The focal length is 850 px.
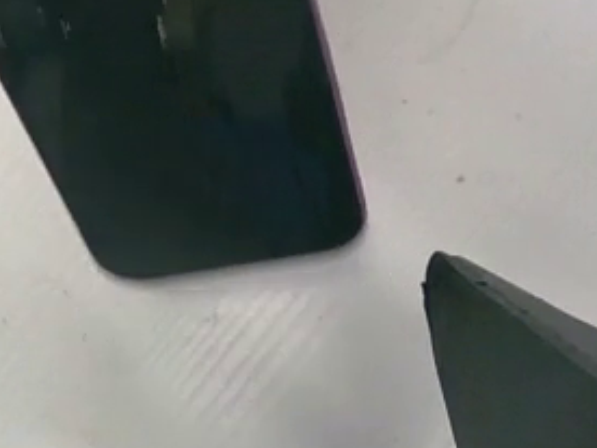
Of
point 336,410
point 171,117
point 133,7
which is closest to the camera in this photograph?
point 133,7

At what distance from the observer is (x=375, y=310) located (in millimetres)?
255

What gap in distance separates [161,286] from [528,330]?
16.3 cm

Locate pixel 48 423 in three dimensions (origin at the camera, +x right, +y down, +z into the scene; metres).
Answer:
(-0.076, 0.060, 0.251)

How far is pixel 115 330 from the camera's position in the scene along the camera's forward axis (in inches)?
10.05

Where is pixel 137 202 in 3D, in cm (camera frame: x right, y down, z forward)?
(-4.3, -0.6, 22.1)

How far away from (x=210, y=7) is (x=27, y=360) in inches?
5.18

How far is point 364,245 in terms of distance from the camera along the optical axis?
25.9cm

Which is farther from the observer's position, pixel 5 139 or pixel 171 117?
pixel 5 139

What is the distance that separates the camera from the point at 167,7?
0.594 feet

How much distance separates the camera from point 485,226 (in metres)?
0.259

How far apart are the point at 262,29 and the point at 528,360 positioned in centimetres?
10.4

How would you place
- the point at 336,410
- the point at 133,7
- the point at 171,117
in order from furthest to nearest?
the point at 336,410
the point at 171,117
the point at 133,7

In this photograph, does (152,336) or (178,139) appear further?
(152,336)

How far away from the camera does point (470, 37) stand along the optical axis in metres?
0.270

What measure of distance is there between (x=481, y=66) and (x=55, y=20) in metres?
0.141

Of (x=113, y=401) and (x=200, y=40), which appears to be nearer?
(x=200, y=40)

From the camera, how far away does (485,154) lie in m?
0.263

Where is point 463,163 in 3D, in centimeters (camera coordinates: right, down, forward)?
(4.9, -1.9, 26.3)

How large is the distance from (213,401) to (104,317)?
4.2 cm

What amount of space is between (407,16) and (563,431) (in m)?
0.192

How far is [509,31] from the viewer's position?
270 millimetres

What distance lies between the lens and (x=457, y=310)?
13.8cm
